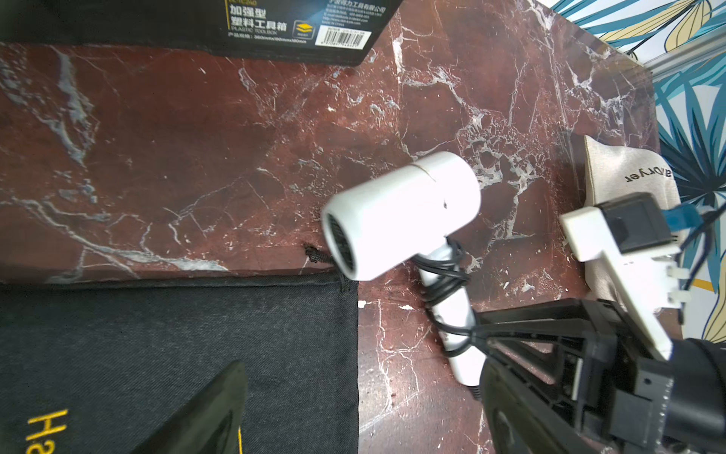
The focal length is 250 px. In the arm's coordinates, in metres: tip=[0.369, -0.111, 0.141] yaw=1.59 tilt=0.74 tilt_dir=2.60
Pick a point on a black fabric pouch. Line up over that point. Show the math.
Black fabric pouch: pixel (112, 352)
Going straight down, the gripper lands at: (297, 314)
Error right in the picture ≈ -0.108 m
Error up in the picture ≈ -0.011 m
Picture right, in the arm's axes = (cos(yaw), sin(yaw)) = (cos(1.59), sin(1.59)) = (-0.019, 1.000)
Picture up, in the arm's axes = (-sin(yaw), cos(yaw)) = (-1.000, -0.019)
Move = error right × picture right + error up × picture up = -0.108 × (-0.019, 1.000) + (-0.011) × (-1.000, -0.019) = (0.013, -0.108) m
New position = tip + move = (0.369, -0.111) + (0.013, -0.108) = (0.382, -0.219) m
Distance to move = √(0.013² + (-0.108)²) = 0.109 m
Lined up already (within 0.02 m)? 0.109 ≥ 0.02, so no
